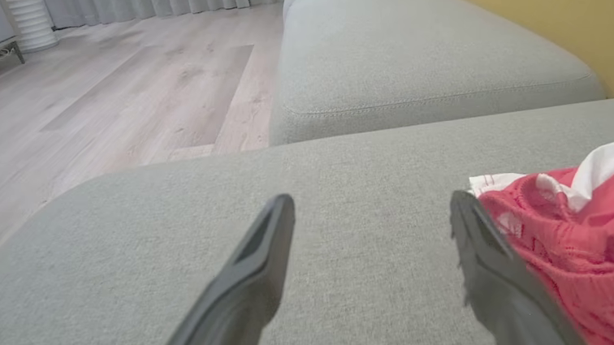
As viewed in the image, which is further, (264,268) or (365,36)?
(365,36)

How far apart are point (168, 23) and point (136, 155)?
2.301m

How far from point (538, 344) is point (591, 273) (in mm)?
138

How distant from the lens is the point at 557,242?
17.6 cm

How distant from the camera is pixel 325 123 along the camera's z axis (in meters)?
0.601

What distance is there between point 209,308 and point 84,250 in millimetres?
319

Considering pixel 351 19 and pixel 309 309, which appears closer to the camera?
pixel 309 309

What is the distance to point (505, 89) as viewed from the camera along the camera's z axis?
1.900 feet

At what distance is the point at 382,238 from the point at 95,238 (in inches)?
9.57

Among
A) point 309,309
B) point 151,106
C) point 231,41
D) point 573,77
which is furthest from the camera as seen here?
point 231,41

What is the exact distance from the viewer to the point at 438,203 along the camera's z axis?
0.969ft

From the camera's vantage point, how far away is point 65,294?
0.998 feet

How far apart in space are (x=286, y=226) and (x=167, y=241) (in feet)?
0.845

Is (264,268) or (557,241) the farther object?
(557,241)

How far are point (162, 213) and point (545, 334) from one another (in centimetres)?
35.0

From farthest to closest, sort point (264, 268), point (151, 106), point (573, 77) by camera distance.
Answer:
point (151, 106) → point (573, 77) → point (264, 268)

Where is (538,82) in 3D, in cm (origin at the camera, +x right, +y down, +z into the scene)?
(36.4, -14.4, 57.8)

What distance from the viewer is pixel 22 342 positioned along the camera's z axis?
274 millimetres

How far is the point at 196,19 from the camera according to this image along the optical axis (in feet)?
10.769

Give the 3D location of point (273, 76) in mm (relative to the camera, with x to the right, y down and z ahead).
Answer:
(-145, -429, 1815)

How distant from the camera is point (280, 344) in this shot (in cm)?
22.6

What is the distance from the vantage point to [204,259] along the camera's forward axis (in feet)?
0.985

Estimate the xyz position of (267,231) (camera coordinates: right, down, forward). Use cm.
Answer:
(-0.8, 1.3, 9.0)
